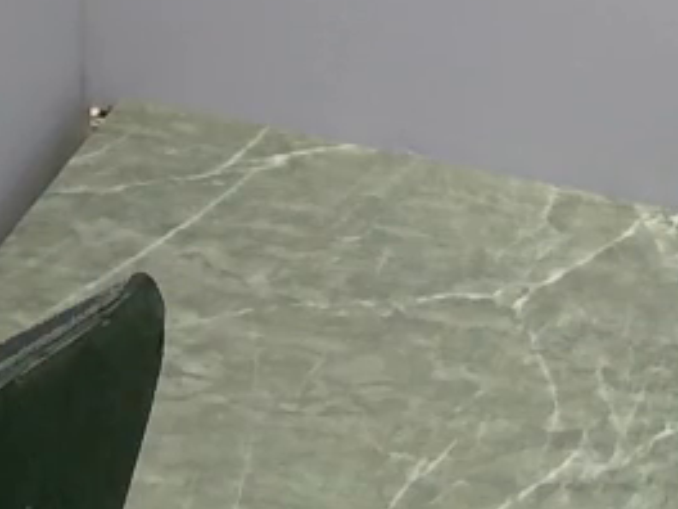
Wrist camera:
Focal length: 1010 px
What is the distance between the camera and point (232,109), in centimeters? Estimated at 79.3cm.
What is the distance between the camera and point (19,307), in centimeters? Estimated at 60.6cm.
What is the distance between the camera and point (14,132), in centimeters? Estimated at 68.9cm.
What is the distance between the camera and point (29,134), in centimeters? Estimated at 71.2cm.
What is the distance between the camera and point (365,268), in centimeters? Estimated at 66.7cm.
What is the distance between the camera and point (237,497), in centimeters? Estimated at 51.5cm.
